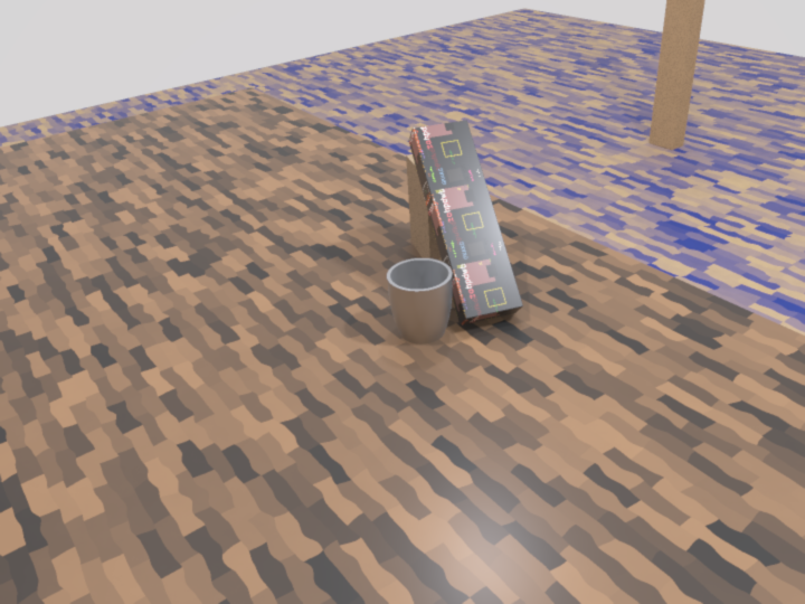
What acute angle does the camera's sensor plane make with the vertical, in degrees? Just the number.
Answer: 32
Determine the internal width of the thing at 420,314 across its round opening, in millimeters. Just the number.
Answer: 54
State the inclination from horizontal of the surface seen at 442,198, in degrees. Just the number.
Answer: 43
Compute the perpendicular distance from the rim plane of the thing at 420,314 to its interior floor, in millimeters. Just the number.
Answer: 60
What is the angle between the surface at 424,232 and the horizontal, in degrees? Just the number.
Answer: 90
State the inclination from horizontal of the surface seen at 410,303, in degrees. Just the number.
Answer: 88
